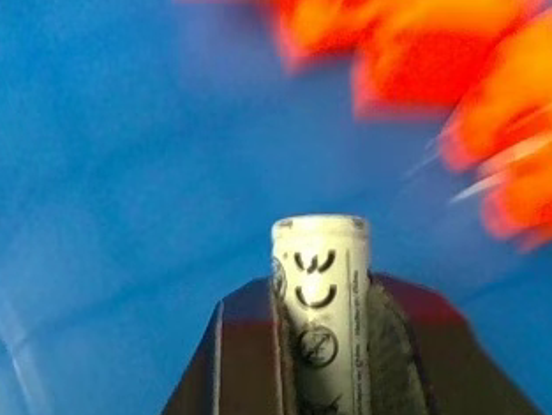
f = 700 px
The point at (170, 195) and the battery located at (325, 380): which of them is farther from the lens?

the point at (170, 195)

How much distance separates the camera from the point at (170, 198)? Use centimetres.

about 14.1 centimetres

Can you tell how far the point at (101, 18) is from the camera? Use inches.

about 6.2 inches

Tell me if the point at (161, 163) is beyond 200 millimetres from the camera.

no

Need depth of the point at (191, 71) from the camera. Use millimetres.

about 154 millimetres

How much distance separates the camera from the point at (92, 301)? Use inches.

about 5.1 inches

